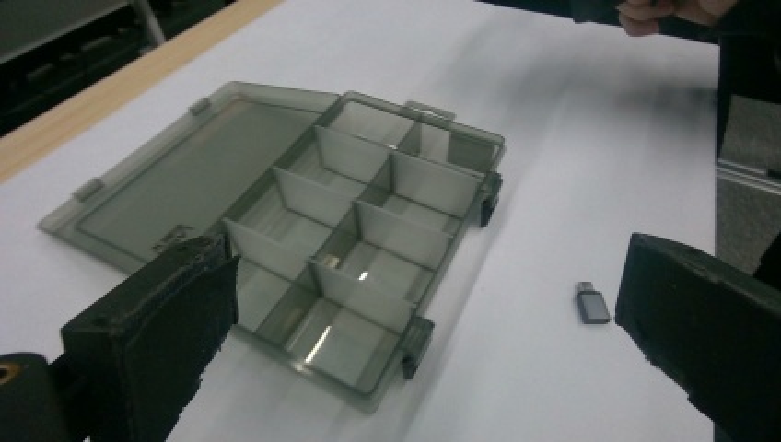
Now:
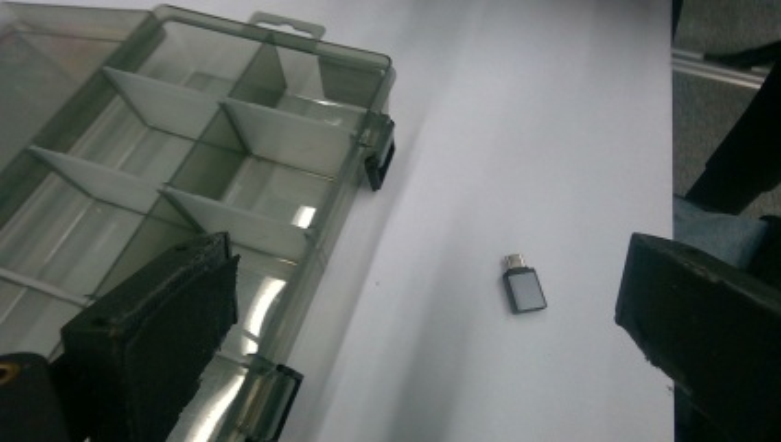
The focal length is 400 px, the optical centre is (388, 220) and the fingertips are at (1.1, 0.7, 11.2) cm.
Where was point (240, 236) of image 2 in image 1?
[389, 241]
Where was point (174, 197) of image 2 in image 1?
[359, 208]
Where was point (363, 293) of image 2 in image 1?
[472, 294]
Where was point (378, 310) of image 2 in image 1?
[483, 306]
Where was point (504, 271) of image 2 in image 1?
[577, 292]
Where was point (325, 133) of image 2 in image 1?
[459, 180]
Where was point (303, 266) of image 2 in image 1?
[442, 259]
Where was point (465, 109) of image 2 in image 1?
[549, 180]
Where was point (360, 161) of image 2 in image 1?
[479, 201]
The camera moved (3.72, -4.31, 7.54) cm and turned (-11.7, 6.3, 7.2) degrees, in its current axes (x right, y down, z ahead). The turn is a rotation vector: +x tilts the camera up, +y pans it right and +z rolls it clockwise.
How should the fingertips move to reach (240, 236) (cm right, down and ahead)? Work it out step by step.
In image 1: (389, 241)
Lens distortion: small
Corrected for the turn = (389, 241) rotated by (11.7, -6.3, -7.2) degrees = (342, 161)
Shift in x = 342 - 240 = 102 px
Pixels from centre = 342 - 388 = -46 px
Depth = (focal length * move right - pixels from centre * move ahead) / shift = (400 * 3.72 - (-46) * 7.54) / 102 = (1488 - (-346.84)) / 102 = 1834.84 / 102 = 18.0 cm
Right of the camera = (x - centre x) * depth / focal length = (240 - 388) * 18.0 / 400 = -6.7 cm
Down from the camera = (y - centre y) * depth / focal length = (236 - 220) * 18.0 / 400 = 0.7 cm
From the fingertips = (right, down, depth) - fingertips = (-6.7, 0.7, 18.0) - (1.1, 0.7, 11.2) = (-7.8, 0.0, 6.8) cm
Between the fingers? no
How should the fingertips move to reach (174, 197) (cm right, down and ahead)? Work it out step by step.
In image 1: (359, 208)
Lens distortion: small
Corrected for the turn = (359, 208) rotated by (11.7, -6.3, -7.2) degrees = (306, 131)
Shift in x = 306 - 174 = 132 px
Pixels from centre = 306 - 388 = -82 px
Depth = (focal length * move right - pixels from centre * move ahead) / shift = (400 * 3.72 - (-82) * 7.54) / 132 = (1488 - (-618.28)) / 132 = 2106.28 / 132 = 16.0 cm
Right of the camera = (x - centre x) * depth / focal length = (174 - 388) * 16.0 / 400 = -8.6 cm
Down from the camera = (y - centre y) * depth / focal length = (197 - 220) * 16.0 / 400 = -0.9 cm
From the fingertips = (right, down, depth) - fingertips = (-8.6, -0.9, 16.0) - (1.1, 0.7, 11.2) = (-9.7, -1.6, 4.8) cm
Between the fingers? no
